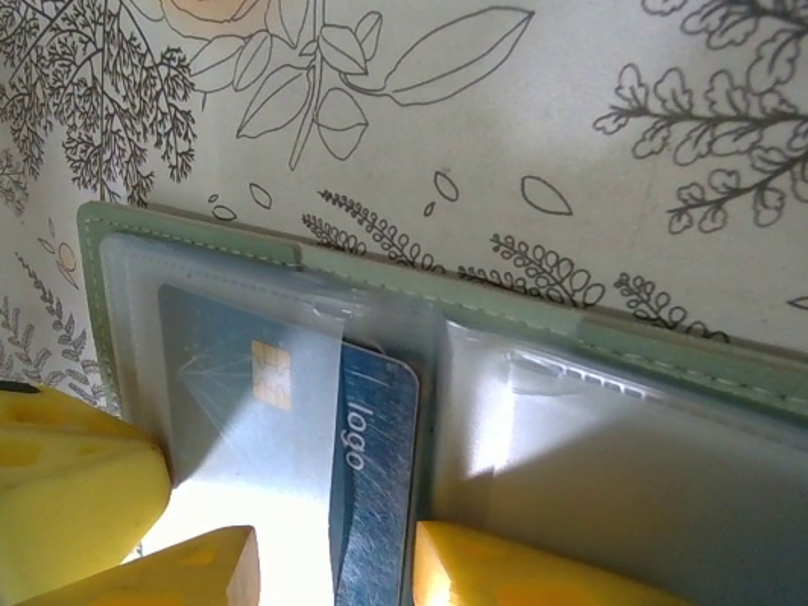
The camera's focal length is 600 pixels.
what's the in-plane offset to the pale green card holder seen at 632,344 from the tool tip's line
Give it in centimeters. -> Right 3.4 centimetres, up 4.1 centimetres.
How far is the blue credit card seen at 374,480 in front of your fingers, counting only the gripper's forward direction? Give it in centimeters. -> Roughly 0.6 centimetres.
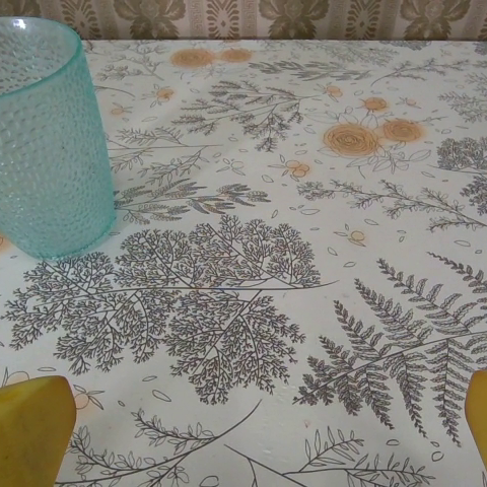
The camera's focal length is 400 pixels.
what's the in-plane offset to the teal cup seen at 19,132 from the tool tip's line
Give it in centimeters. -> Left 9.1 centimetres, up 4.8 centimetres.
How far is the teal cup seen at 19,132 in front of your fingers, counting only the gripper's forward direction? Give it in centimeters. -> Roughly 7.9 centimetres.
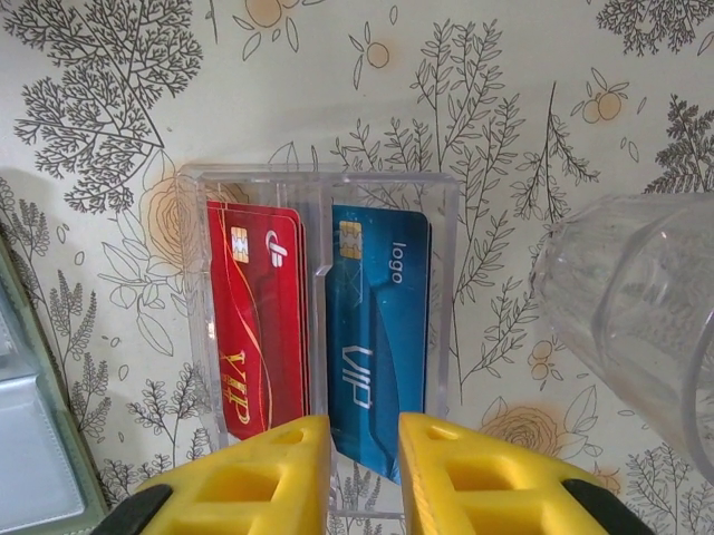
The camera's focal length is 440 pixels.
How far is the blue card seen at 379,334 in front of your fingers, counting only the gripper's forward direction? Give it in centimeters. -> Roughly 3.8 centimetres.
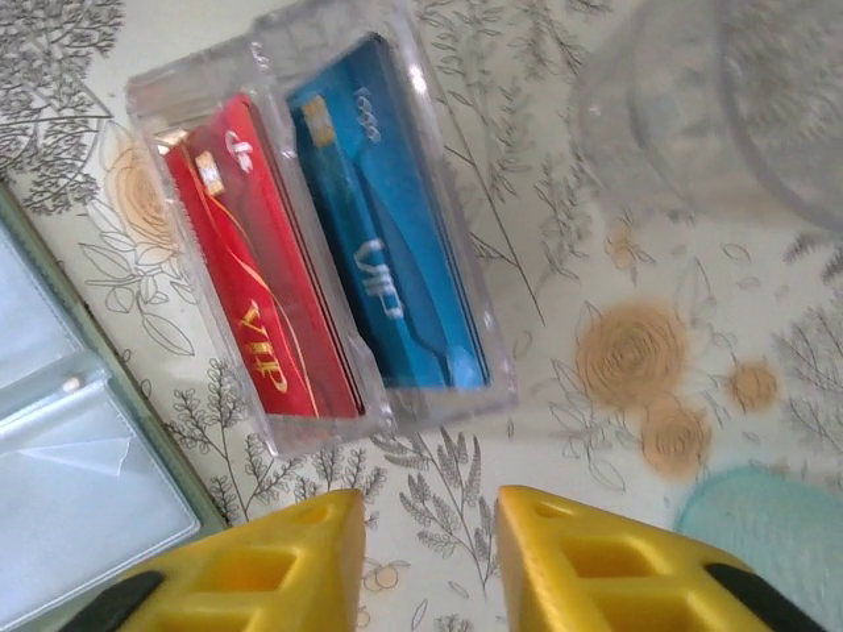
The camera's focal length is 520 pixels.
How far is the blue card seen at 389,257 in front of your fingers, counting only the gripper's forward direction? Give it in centimeters. -> Roughly 5.7 centimetres.
